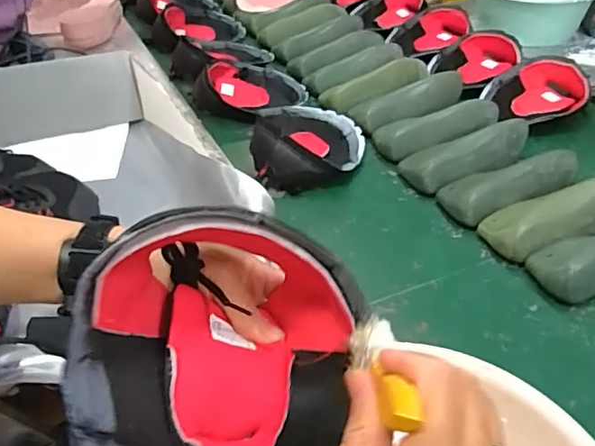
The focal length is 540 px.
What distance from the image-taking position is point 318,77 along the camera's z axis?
1215 mm

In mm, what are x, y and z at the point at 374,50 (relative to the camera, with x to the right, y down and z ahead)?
(178, -399, 1257)

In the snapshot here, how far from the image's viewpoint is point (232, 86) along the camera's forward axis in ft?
3.803

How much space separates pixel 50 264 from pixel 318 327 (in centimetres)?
19.5

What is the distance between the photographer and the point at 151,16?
5.005ft

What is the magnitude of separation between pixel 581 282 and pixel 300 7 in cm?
109.9

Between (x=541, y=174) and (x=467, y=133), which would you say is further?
(x=467, y=133)

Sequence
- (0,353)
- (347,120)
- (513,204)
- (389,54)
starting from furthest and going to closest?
(389,54) → (347,120) → (513,204) → (0,353)

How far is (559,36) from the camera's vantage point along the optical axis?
1.394m

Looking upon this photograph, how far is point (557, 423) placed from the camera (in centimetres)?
43.6

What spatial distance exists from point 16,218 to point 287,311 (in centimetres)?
20.6

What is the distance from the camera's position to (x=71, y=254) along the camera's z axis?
0.378 m

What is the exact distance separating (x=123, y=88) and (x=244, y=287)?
0.777m

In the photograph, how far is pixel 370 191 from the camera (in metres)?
0.941

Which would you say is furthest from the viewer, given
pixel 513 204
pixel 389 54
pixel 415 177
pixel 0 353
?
pixel 389 54

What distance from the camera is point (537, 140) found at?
1.081m

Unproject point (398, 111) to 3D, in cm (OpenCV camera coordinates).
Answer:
(19.9, -22.1, 107.7)

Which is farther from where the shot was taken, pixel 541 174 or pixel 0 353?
pixel 541 174

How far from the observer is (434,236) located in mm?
857

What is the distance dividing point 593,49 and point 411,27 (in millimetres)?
458

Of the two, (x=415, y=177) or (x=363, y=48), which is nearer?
(x=415, y=177)

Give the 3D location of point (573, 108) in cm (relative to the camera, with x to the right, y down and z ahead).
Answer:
(55.4, -22.9, 109.4)

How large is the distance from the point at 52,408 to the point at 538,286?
2.080ft
